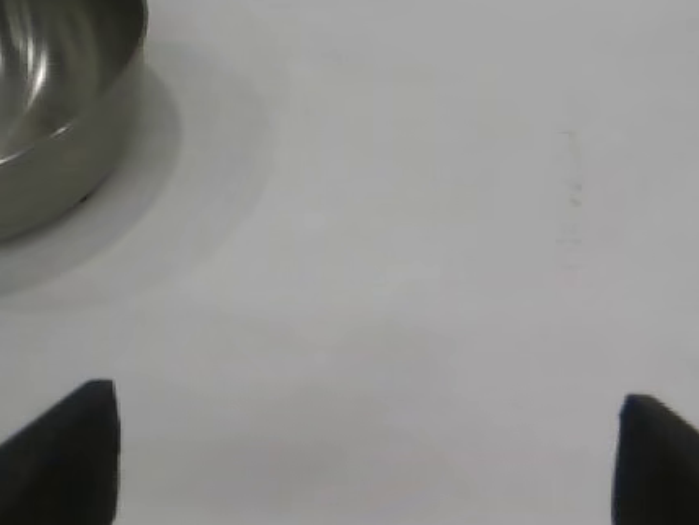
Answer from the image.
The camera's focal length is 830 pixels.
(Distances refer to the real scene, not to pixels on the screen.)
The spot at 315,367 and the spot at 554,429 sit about 11.0 cm from each other.
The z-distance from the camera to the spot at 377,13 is 56.2 cm.
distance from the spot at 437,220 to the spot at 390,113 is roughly 9.0 cm
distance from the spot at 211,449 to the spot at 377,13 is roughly 32.8 cm
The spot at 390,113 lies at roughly 49.6 cm from the camera.
